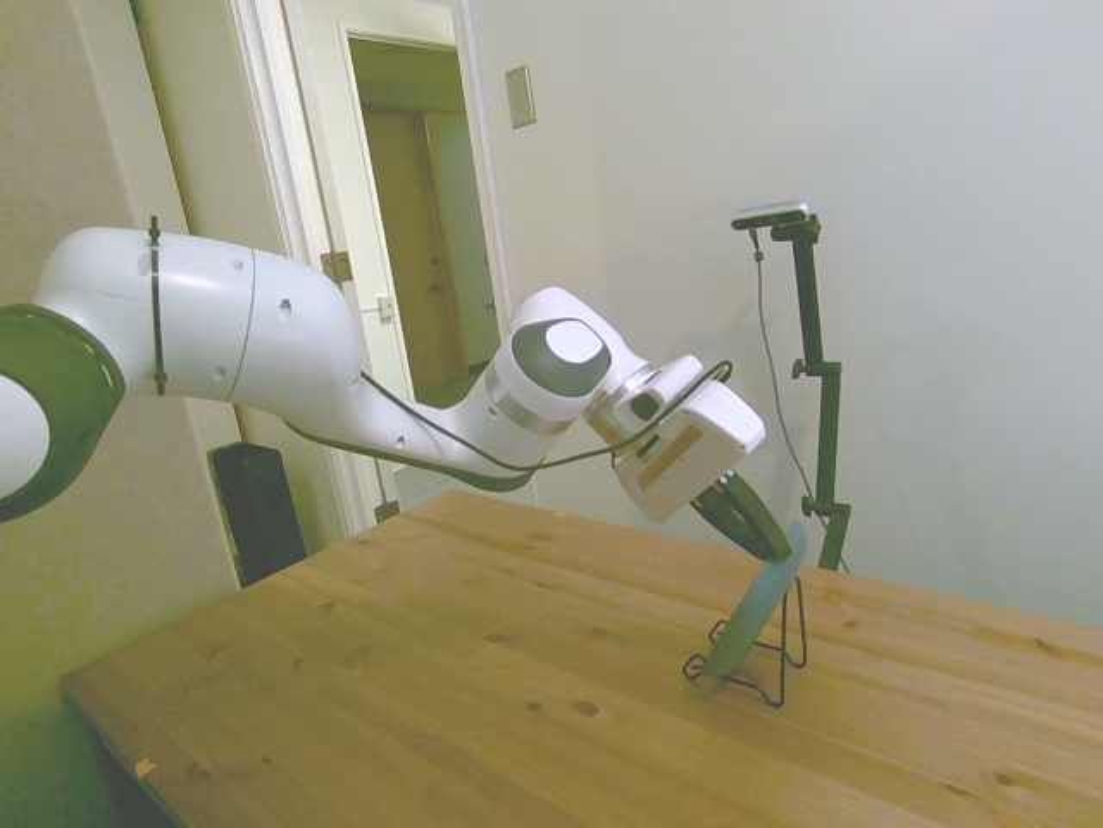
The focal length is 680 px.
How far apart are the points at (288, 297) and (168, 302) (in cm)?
7.0
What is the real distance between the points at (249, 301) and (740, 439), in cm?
39.3
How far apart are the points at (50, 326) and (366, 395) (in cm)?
23.5
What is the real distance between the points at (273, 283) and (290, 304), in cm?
1.7
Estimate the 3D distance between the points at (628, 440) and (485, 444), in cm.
13.7
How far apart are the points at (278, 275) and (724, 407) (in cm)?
36.8
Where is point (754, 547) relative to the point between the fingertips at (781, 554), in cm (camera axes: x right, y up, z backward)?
-2.5, 0.6, -0.4
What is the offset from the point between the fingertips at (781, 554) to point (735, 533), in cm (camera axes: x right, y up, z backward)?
-4.1, 1.7, -1.3
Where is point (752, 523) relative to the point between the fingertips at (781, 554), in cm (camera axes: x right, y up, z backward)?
-3.2, 3.2, 1.4
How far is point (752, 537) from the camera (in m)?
0.653
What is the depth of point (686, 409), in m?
0.588
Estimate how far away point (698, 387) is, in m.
0.601
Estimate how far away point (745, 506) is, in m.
0.635
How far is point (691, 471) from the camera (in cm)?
64.1
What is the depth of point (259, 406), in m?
0.481
